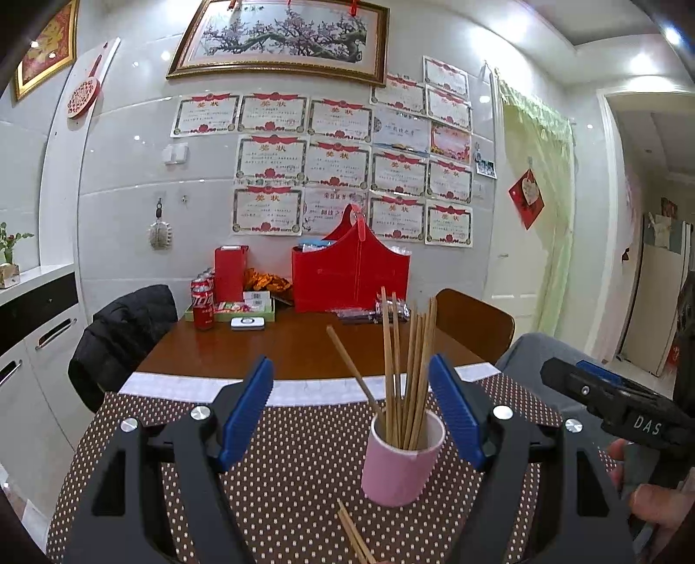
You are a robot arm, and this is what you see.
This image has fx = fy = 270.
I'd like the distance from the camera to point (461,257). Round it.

1.25 m.

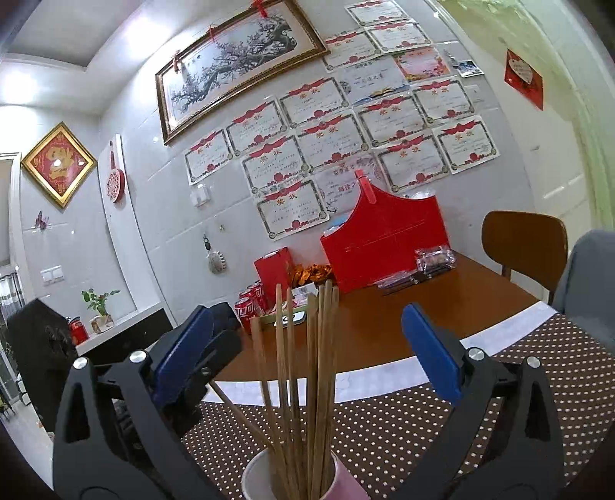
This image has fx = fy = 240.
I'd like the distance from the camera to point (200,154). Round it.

1.04 m.

